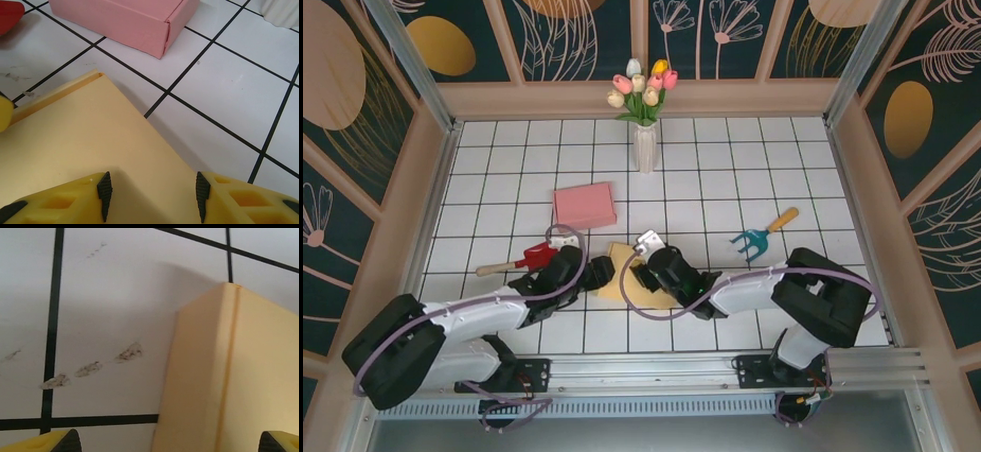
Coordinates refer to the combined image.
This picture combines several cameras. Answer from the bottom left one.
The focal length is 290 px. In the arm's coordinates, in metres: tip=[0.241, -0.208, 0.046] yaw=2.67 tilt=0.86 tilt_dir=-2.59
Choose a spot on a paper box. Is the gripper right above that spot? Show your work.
Paper box: pixel (278, 373)
Going straight down, the gripper lands at: (122, 435)
Offset right in the picture ≈ 0.052 m
Offset up in the picture ≈ 0.026 m
Picture right, in the arm's axes = (cos(yaw), sin(yaw)) = (cos(2.67), sin(2.67)) = (-0.891, 0.454)
Picture up, in the arm's axes = (-sin(yaw), cos(yaw)) = (-0.454, -0.891)
Move = offset right × picture right + offset up × picture up = 0.052 × (-0.891, 0.454) + 0.026 × (-0.454, -0.891) = (-0.058, 0.000) m
Target = tip + move = (0.241, -0.208) + (-0.058, 0.000) = (0.183, -0.208) m
Distance to move = √((-0.058)² + 0.000²) = 0.058 m
Lined up (within 0.02 m)? 0.058 ≥ 0.02, so no
